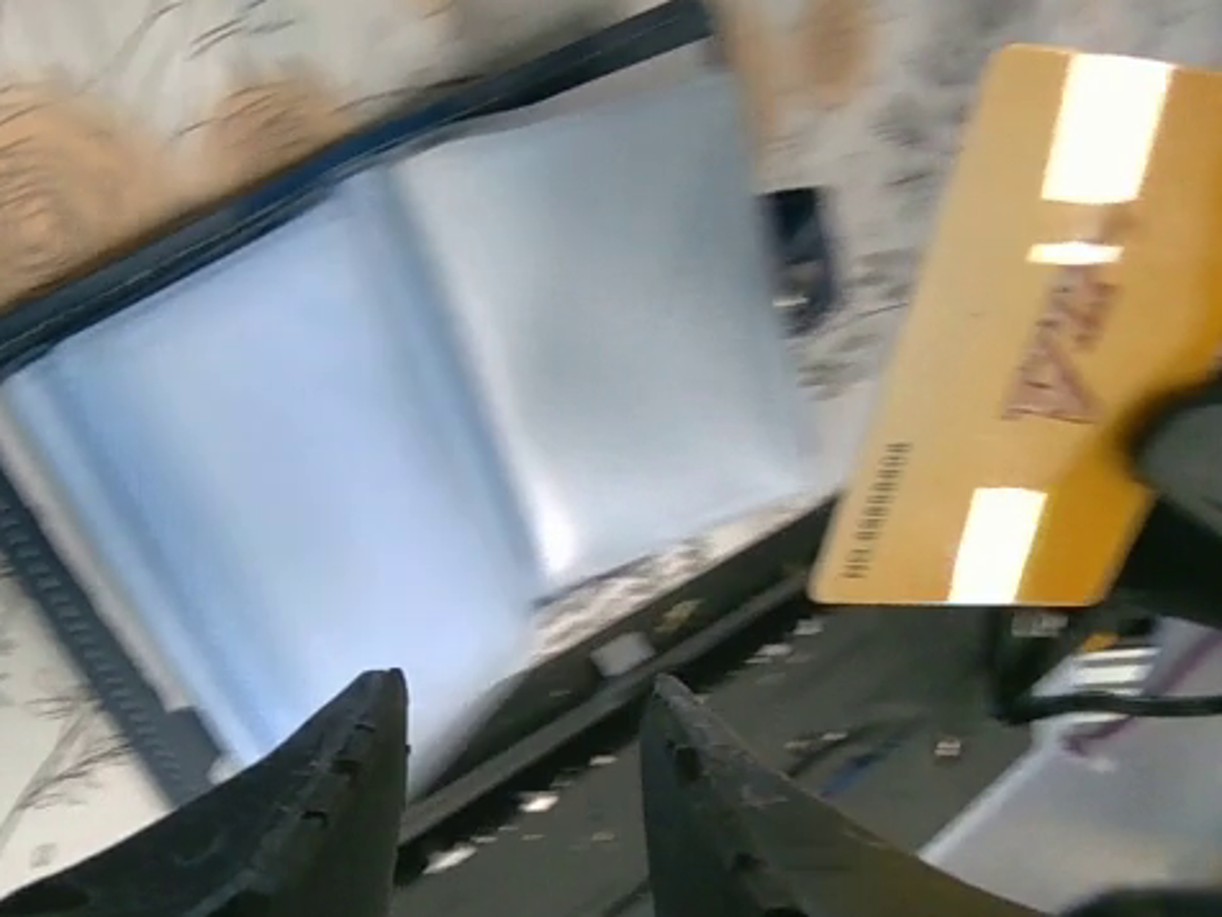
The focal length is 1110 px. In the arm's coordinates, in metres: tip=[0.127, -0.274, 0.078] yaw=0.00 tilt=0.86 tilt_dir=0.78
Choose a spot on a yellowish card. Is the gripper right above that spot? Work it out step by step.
Yellowish card: pixel (1130, 170)
Where the gripper would land: (300, 580)
Gap right in the image ≈ 0.076 m
Gap up in the image ≈ 0.067 m
Image right, in the arm's axes = (cos(yaw), sin(yaw)) = (cos(0.00), sin(0.00)) = (1.000, 0.000)
Image up, in the arm's axes = (-sin(yaw), cos(yaw)) = (0.000, 1.000)
Move = gap right · image right + gap up · image up = 0.076 · (1.000, 0.000) + 0.067 · (0.000, 1.000) = (0.076, 0.067) m
Target = tip + move = (0.127, -0.274) + (0.076, 0.067) = (0.203, -0.207) m
Distance to move = √(0.076² + 0.067²) = 0.101 m
Lined up (within 0.02 m)? 0.101 ≥ 0.02, so no
